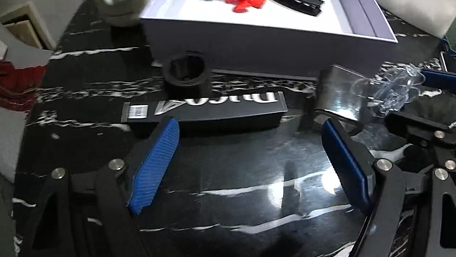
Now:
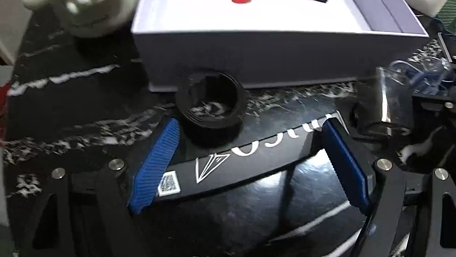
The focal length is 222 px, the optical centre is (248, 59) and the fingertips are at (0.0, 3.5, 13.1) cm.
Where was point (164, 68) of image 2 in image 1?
[165, 50]
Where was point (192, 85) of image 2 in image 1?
[174, 59]
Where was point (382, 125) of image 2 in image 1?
[323, 113]
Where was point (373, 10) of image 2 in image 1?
[359, 22]
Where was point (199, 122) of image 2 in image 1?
[173, 82]
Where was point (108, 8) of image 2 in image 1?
[133, 5]
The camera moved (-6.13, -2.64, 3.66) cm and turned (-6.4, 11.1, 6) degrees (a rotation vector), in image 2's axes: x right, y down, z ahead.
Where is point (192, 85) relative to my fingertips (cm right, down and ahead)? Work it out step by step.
Match in image 1: (174, 59)
Lens distortion: small
Without the rotation = (174, 59) rotated by (6.4, -11.1, -6) degrees = (121, 44)
Disparity in x = 121 - 192 = -71 px
Pixels from centre = 121 - 248 = -127 px
Depth = (focal length · move right - pixels from centre · move ahead) / disparity = (222 · (-6.13) - (-127) · 3.66) / (-71) = (-1360.86 - (-464.82)) / (-71) = -896.04 / (-71) = 12.6 cm
Right of the camera = (x - centre x) · depth / focal length = (192 - 248) · 12.6 / 222 = -3.2 cm
Down from the camera = (y - centre y) · depth / focal length = (85 - 59) · 12.6 / 222 = 1.5 cm
From the fingertips = (right, down, depth) - fingertips = (-3.2, 1.5, 12.6) - (0.0, 3.5, 13.1) = (-3.2, -2.0, -0.5) cm
Between the fingers? no
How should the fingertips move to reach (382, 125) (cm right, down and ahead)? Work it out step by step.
Match in image 1: (323, 113)
Lens distortion: too large to triangulate
Depth by eye ≈ 12.2 cm
Right of the camera ≈ 8.9 cm
Down from the camera ≈ 4.4 cm
From the fingertips = (right, down, depth) - fingertips = (8.9, 4.4, 12.2) - (0.0, 3.5, 13.1) = (8.9, 0.9, -0.9) cm
Between the fingers? no
